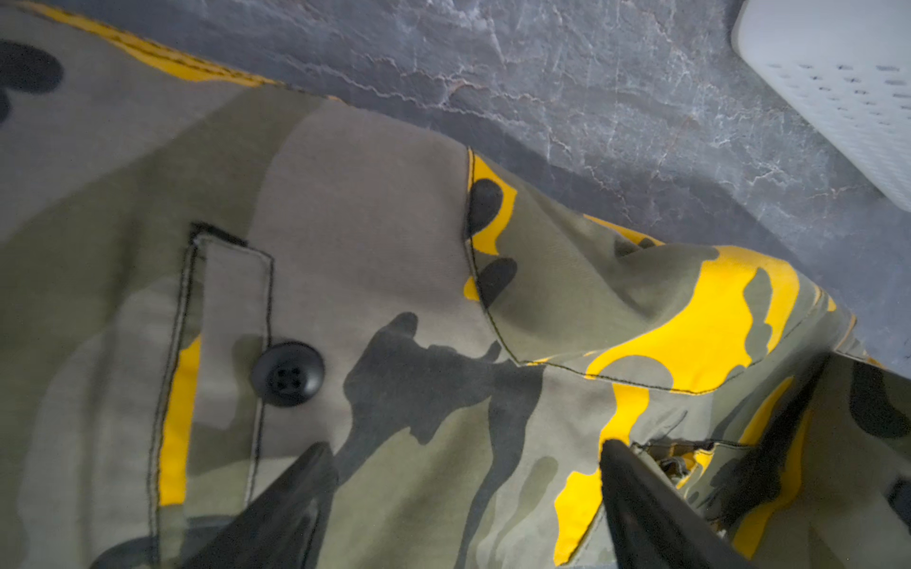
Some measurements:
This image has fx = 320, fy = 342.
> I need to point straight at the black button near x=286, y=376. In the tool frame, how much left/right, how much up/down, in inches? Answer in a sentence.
In the end effector's frame, pointing the fingers straight at the black button near x=286, y=376 calls for a shift of 1.9 inches to the left and 0.9 inches up.
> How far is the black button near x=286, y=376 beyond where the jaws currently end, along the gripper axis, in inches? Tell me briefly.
0.4 inches from the fingertips.
